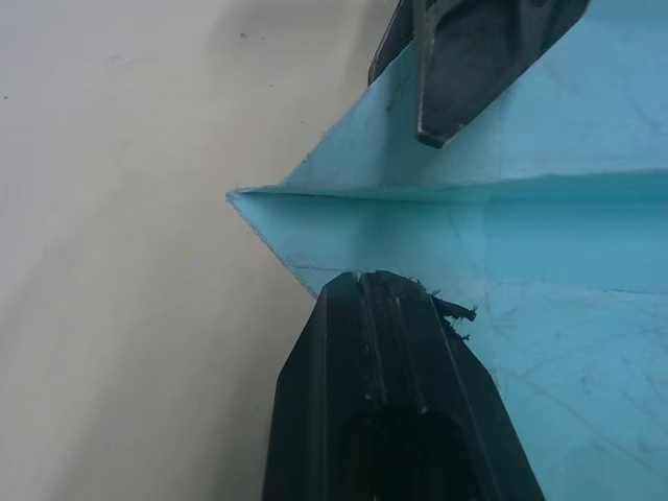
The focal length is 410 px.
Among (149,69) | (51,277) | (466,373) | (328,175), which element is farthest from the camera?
(149,69)

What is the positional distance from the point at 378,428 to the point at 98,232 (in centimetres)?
13.6

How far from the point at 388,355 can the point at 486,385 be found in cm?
1.6

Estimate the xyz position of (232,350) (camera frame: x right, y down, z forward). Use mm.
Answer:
(-30, 30, 121)

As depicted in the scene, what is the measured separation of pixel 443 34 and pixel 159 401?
0.378 ft

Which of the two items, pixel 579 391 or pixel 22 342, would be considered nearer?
pixel 579 391

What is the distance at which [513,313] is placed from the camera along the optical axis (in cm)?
9.5

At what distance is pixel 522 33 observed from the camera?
64 millimetres

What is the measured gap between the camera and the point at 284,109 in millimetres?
173

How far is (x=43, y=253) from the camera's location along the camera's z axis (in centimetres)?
14.8

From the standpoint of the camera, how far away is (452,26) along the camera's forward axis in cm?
6.4

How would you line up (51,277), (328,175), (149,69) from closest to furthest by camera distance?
(328,175)
(51,277)
(149,69)

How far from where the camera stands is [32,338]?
131 mm

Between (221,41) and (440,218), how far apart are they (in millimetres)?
162

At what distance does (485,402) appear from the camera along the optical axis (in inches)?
2.40

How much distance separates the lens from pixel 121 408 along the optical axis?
117mm

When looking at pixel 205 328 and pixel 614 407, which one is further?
pixel 205 328

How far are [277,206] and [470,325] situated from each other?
6.1 centimetres

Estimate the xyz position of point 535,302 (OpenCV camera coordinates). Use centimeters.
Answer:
(4.8, 1.2, 9.6)

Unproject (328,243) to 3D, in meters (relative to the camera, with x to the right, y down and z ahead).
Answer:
(-0.002, -0.002, 0.107)

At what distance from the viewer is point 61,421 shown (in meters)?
0.117

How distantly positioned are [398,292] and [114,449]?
0.092 metres

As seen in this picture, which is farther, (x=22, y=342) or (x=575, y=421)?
(x=22, y=342)
